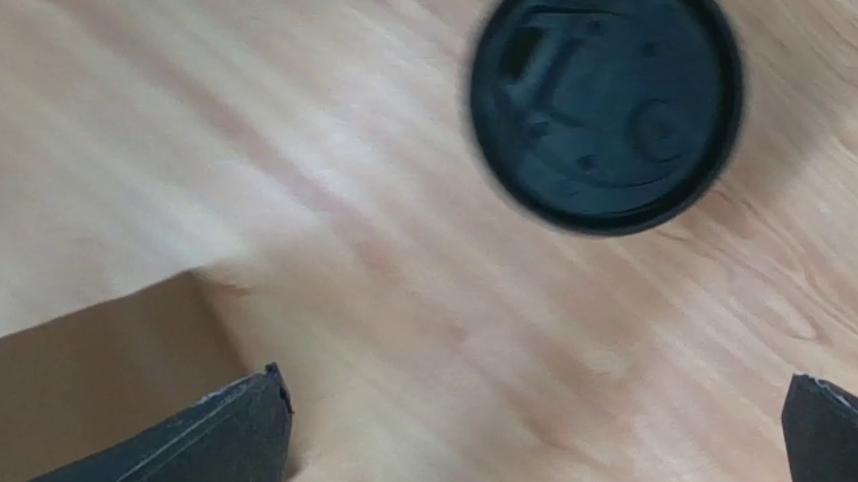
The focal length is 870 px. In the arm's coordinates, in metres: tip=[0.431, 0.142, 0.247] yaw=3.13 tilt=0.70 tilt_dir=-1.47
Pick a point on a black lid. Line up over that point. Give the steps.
Black lid: pixel (609, 70)
Spot straight below the gripper: (591, 234)
Gap right in the picture ~ 0.010 m
Gap up in the picture ~ 0.062 m
Picture right, in the arm's axes = (cos(yaw), sin(yaw)) = (cos(3.13), sin(3.13)) = (-1.000, 0.012)
Picture up, in the arm's axes = (-sin(yaw), cos(yaw)) = (-0.012, -1.000)
Move = gap right * picture right + gap up * picture up = 0.010 * (-1.000, 0.012) + 0.062 * (-0.012, -1.000) = (-0.011, -0.062) m
New position = tip + move = (0.431, 0.142) + (-0.011, -0.062) = (0.420, 0.080) m
Length of the move = sqrt((-0.011)**2 + (-0.062)**2) = 0.063 m
Lined up already (within 0.02 m)? 0.063 >= 0.02, so no
